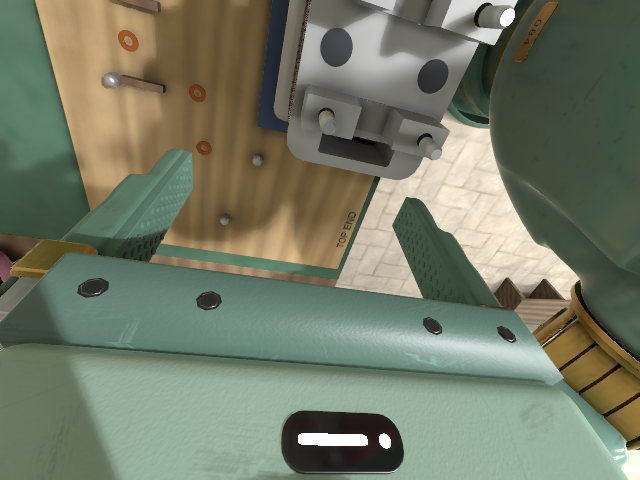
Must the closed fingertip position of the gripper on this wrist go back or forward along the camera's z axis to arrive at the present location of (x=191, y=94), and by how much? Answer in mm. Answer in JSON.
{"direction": "forward", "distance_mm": 189}

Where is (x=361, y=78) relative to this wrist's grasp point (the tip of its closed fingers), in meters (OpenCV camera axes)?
(0.033, -0.071, 0.020)

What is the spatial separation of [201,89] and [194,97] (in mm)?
13

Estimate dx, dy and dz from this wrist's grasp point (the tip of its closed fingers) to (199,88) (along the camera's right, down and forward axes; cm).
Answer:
(-13.2, -15.2, 18.6)

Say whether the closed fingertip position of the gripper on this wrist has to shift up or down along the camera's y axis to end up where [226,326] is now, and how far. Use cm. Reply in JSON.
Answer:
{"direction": "down", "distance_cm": 4.1}

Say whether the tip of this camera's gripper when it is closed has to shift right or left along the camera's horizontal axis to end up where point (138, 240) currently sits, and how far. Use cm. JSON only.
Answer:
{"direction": "left", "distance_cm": 4.7}

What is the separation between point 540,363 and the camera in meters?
0.067

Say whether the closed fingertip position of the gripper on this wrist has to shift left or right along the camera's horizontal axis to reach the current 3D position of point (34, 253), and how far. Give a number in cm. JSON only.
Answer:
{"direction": "left", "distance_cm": 5.8}

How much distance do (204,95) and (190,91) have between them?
0.016 meters

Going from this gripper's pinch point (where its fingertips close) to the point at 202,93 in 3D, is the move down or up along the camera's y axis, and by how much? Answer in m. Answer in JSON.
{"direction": "up", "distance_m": 0.148}

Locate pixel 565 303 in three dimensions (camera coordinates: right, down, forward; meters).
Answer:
(1.434, 0.371, 1.682)

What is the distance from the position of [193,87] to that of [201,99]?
14 millimetres

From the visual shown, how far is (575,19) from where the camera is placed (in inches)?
11.59

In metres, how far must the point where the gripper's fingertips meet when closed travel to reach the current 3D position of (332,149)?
0.072

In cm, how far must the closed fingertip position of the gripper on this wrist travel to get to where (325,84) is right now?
7.2

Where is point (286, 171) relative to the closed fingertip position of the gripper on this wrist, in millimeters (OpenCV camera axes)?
(-39, -73, 259)

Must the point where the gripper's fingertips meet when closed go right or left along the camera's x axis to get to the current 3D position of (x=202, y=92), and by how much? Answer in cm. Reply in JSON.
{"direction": "left", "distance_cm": 12.9}

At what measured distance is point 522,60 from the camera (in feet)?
1.169

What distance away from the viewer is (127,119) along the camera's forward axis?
1.162 ft

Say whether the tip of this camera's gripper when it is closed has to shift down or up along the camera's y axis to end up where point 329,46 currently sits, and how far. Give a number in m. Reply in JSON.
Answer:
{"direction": "up", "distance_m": 0.082}
